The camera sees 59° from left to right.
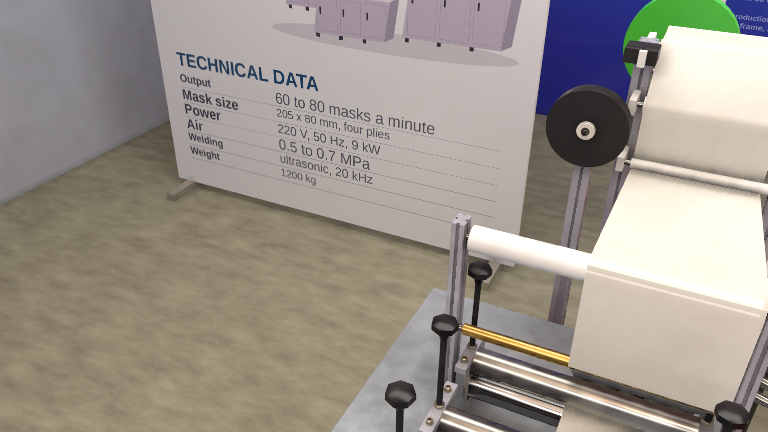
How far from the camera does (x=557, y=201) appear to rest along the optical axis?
4.31 metres

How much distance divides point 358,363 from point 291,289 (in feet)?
2.14

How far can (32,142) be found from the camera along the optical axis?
169.34 inches

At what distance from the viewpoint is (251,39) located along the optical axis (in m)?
3.67

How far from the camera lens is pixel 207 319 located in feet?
10.73

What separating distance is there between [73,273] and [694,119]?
3.18 metres

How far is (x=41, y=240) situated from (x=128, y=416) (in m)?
1.59

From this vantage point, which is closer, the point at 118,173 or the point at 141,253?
the point at 141,253

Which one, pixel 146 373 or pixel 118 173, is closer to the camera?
pixel 146 373

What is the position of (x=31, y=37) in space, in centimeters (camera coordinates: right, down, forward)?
(-214.9, -108.8, 412.4)

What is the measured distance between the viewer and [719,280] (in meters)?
1.10

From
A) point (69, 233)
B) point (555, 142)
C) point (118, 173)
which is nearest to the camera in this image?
point (555, 142)

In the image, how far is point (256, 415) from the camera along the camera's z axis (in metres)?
2.75

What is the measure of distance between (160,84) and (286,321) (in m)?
2.76

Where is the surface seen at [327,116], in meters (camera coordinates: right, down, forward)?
(-0.307, -0.541, 3.679)

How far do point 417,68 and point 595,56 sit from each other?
7.892 ft

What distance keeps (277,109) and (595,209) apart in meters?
2.04

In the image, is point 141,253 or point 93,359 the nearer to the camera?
point 93,359

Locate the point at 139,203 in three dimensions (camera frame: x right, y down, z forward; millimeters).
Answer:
(-1531, -78, 4234)

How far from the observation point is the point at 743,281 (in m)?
1.10

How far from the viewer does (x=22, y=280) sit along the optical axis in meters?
3.53

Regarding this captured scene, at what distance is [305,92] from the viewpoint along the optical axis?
367.1 cm

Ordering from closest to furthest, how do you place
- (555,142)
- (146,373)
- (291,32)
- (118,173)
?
1. (555,142)
2. (146,373)
3. (291,32)
4. (118,173)
